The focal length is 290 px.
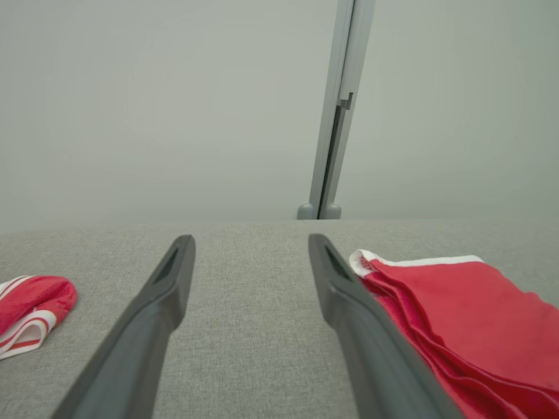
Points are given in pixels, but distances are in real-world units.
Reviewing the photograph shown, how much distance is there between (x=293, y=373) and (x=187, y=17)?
0.61 meters

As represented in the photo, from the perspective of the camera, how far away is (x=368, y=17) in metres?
0.58

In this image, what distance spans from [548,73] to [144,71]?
2.935 ft

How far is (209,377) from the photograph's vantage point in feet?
0.59

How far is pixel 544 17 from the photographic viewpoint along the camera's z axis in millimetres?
620

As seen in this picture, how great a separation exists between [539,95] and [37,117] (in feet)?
3.71

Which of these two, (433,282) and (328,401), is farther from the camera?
(433,282)

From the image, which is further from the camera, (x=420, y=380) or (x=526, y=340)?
(x=526, y=340)

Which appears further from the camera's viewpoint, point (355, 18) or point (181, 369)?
point (355, 18)

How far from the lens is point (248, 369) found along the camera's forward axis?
187 mm

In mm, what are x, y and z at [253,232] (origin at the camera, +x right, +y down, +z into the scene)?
(-34, 30, 367)

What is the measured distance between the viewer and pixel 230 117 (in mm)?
623

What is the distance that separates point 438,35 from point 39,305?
781 mm

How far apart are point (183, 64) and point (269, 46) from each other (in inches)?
6.84

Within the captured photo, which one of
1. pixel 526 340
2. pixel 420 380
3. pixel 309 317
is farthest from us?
pixel 309 317

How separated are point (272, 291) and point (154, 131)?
0.50 m

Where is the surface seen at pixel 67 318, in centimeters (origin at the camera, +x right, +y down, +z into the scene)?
(-17.1, 8.9, 21.2)

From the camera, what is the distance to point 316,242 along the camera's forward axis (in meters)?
0.10

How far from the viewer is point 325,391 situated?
0.18m

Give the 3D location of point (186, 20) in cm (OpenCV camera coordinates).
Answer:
(-17.3, -35.4, 52.9)

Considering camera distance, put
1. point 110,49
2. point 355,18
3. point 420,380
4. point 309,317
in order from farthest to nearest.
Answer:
point 355,18, point 110,49, point 309,317, point 420,380

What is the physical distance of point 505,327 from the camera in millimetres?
179

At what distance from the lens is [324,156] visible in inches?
27.72
